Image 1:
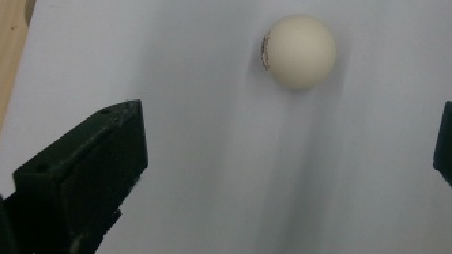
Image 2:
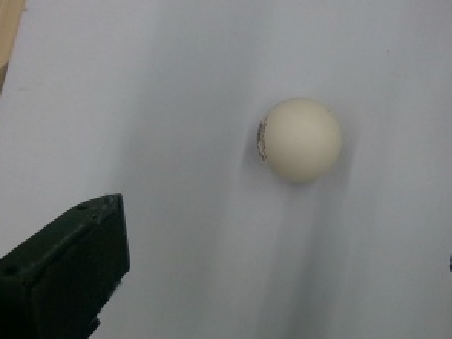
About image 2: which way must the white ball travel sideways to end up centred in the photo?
left
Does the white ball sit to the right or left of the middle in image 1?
right
